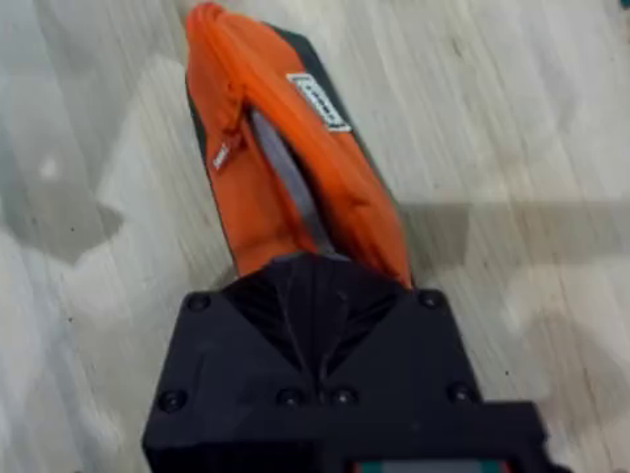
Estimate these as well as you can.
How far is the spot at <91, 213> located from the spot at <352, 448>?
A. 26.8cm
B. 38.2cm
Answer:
A
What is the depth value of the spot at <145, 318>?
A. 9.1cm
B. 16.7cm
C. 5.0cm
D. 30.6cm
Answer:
D
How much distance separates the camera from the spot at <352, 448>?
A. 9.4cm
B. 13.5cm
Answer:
A
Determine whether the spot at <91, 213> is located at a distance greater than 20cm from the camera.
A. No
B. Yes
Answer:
B
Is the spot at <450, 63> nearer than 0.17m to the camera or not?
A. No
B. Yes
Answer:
A
